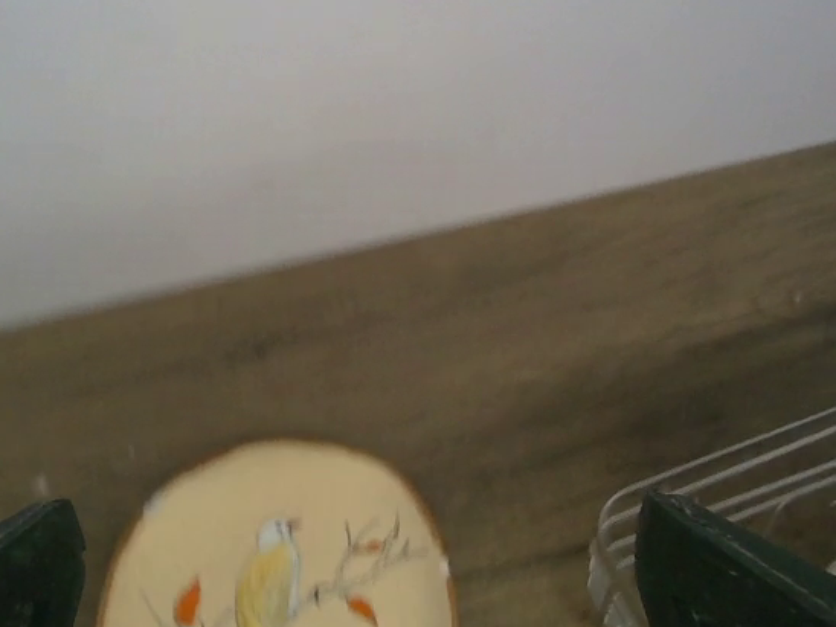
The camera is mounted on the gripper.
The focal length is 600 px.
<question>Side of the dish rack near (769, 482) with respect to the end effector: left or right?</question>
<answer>right</answer>
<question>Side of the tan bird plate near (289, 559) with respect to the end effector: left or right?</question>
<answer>left</answer>
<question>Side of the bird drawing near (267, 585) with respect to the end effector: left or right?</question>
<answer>left</answer>
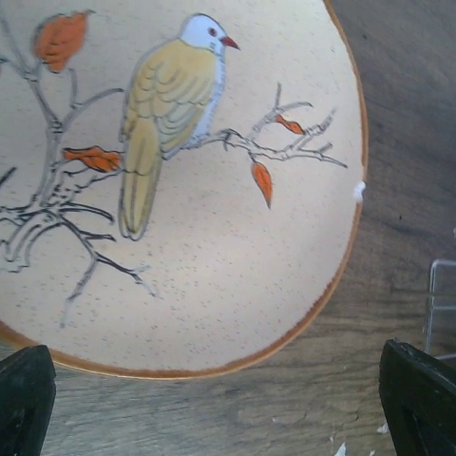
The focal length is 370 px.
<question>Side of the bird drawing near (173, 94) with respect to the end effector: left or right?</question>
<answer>left</answer>
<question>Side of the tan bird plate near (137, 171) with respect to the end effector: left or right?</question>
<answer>left</answer>
